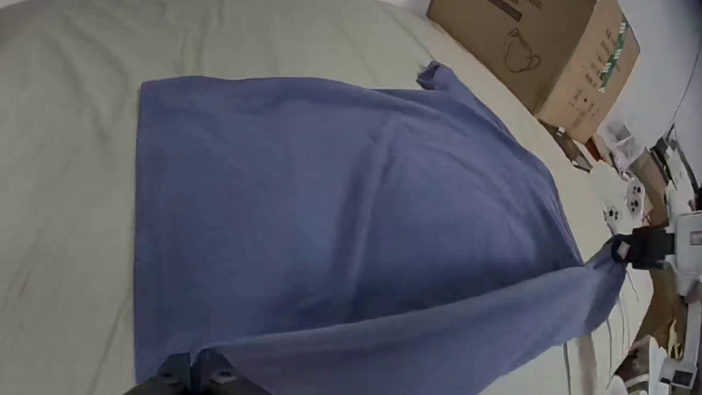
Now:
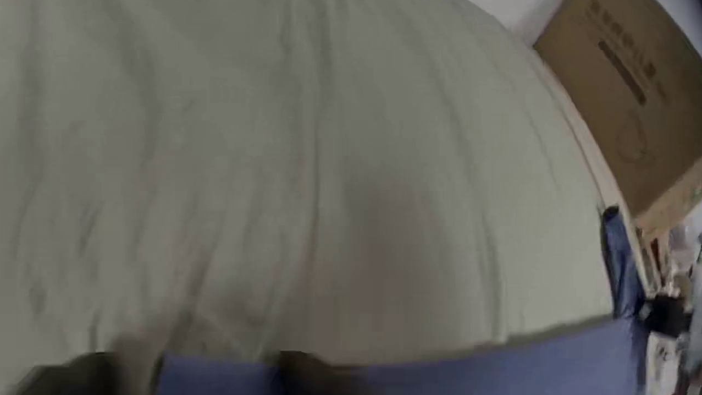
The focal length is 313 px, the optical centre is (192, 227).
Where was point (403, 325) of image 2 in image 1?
[233, 120]
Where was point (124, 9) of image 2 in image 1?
[112, 46]
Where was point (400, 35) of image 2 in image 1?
[257, 33]
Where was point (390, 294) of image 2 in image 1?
[226, 113]
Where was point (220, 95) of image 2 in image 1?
[158, 71]
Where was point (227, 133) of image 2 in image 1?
[161, 81]
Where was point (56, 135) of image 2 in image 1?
[96, 90]
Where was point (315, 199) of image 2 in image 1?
[194, 93]
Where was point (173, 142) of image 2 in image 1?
[142, 86]
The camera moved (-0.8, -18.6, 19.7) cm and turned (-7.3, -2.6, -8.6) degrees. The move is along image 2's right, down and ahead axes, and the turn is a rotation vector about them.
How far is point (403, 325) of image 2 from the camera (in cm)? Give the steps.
In image 1: (233, 120)
Lens distortion: too large to triangulate
Estimated depth ≈ 10.5 cm
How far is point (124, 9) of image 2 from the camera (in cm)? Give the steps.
In image 1: (112, 46)
Lens distortion: too large to triangulate
Estimated depth ≈ 19.3 cm
